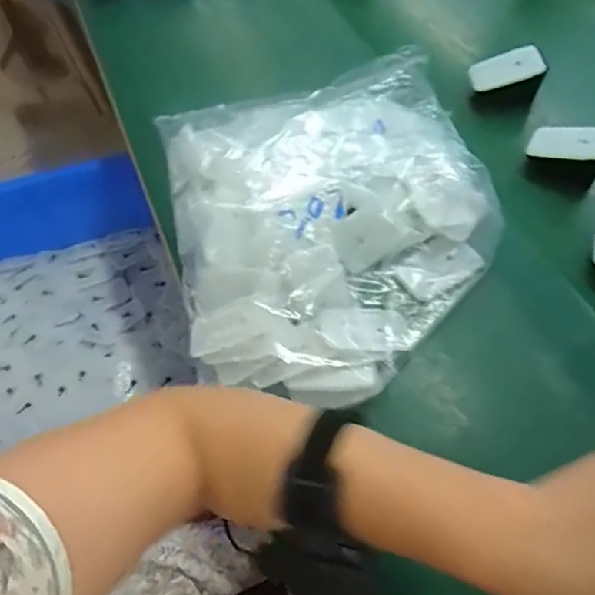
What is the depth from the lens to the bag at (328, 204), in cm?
45.9
